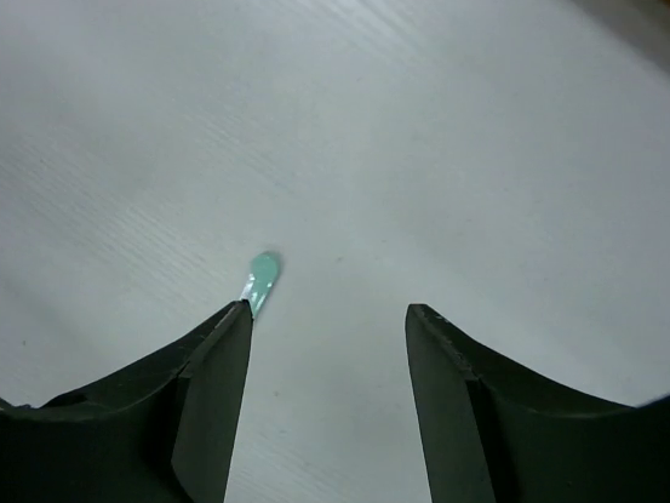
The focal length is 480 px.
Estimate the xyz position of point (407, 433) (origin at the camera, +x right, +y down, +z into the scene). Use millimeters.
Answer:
(42, 105, 278)

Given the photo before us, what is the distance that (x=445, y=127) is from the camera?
240 mm

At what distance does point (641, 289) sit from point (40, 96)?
1.093 ft

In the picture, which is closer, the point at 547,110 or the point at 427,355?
the point at 427,355

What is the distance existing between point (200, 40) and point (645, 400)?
307 mm

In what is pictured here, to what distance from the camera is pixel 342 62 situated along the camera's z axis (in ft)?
0.770

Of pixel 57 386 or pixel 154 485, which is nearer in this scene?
pixel 154 485

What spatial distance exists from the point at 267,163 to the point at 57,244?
0.417 ft

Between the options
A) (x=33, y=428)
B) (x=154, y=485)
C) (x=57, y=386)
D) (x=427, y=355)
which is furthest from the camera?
(x=57, y=386)

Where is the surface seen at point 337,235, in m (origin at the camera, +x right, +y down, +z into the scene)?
(0.001, -0.008, 0.254)

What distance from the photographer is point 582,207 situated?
0.808 feet

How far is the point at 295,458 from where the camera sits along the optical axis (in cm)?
28.5

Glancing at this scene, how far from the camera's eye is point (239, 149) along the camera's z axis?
0.246 meters

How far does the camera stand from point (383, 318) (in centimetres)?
26.3

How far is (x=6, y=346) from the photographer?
276 mm

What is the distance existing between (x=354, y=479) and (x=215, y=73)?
243 millimetres

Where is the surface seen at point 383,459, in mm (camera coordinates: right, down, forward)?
(29, 123, 283)

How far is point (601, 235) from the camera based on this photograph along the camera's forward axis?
249 mm

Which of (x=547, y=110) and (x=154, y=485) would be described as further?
(x=547, y=110)

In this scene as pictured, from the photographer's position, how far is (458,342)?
0.351 ft

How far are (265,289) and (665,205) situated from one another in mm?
212

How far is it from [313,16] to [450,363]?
0.642 ft

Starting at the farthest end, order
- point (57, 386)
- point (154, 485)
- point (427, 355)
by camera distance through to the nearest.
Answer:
point (57, 386) → point (427, 355) → point (154, 485)
